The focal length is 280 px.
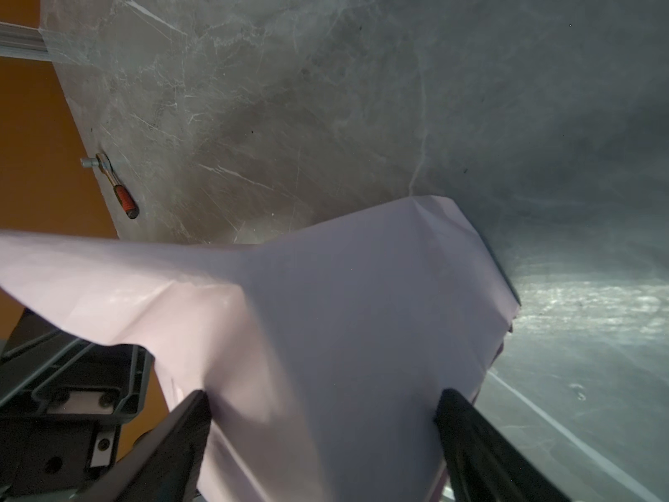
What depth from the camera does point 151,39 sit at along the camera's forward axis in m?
0.297

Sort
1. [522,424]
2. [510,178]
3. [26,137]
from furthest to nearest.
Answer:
[26,137]
[522,424]
[510,178]

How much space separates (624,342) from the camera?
0.438 ft

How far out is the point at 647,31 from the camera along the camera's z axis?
4.04 inches

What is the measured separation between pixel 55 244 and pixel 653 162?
0.208 m

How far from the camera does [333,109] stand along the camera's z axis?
18.6 cm

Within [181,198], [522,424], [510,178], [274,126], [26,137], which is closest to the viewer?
[510,178]

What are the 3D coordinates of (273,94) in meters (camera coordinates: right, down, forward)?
(-0.048, -0.114, 0.214)

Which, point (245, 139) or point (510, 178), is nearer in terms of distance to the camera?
point (510, 178)

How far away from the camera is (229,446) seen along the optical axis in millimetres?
79

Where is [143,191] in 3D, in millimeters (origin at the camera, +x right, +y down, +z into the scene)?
(-306, -89, 434)

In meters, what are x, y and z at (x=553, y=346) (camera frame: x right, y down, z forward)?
(0.111, 0.045, 0.151)

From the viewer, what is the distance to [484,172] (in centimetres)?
14.5

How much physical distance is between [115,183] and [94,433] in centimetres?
47.1

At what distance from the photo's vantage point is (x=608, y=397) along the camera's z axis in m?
0.143

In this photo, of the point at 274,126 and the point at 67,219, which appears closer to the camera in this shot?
the point at 274,126

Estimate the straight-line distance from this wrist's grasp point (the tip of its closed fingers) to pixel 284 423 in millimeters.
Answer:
25

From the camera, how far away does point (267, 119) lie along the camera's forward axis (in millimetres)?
225

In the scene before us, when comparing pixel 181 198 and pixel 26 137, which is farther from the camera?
pixel 26 137

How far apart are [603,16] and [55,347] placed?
26.2 centimetres

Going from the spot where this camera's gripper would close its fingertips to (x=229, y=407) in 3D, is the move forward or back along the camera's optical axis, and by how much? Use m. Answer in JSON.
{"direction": "back", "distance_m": 0.018}

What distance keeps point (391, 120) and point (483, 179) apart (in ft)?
0.196

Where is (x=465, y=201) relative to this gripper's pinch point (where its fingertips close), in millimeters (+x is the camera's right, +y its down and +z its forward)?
(76, -73, 59)

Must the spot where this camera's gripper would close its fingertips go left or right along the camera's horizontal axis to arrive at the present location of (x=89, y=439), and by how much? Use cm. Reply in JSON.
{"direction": "left", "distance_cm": 12.6}

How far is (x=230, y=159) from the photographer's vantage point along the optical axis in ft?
0.886

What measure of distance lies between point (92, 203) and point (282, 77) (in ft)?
2.135

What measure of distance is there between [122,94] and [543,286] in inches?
20.50
